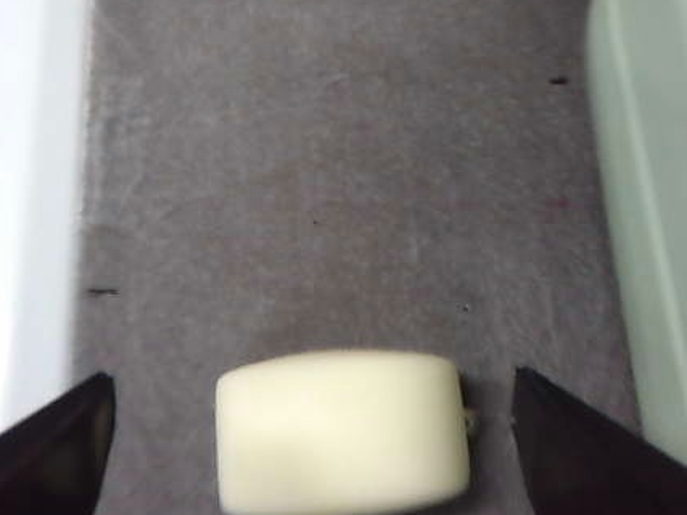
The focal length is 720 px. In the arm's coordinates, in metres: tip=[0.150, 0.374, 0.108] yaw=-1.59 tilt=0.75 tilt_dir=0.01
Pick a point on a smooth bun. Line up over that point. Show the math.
Smooth bun: at (341, 435)
Where the gripper would land: (320, 423)
Error right in the image ≈ 0.005 m
Error up in the image ≈ -0.002 m
Image right, in the arm's axes = (cos(yaw), sin(yaw)) = (cos(-1.59), sin(-1.59)) = (-0.019, -1.000)
Image up, in the arm's axes = (-sin(yaw), cos(yaw)) = (1.000, -0.019)
Move = error right × image right + error up × image up = 0.005 × (-0.019, -1.000) + (-0.002) × (1.000, -0.019) = (-0.002, -0.005) m
New position = tip + move = (0.150, 0.374) + (-0.002, -0.005) = (0.148, 0.369) m
Distance to move = √((-0.002)² + (-0.005)²) = 0.005 m
Lined up before the move (within 0.02 m)? 0.005 < 0.02, so yes
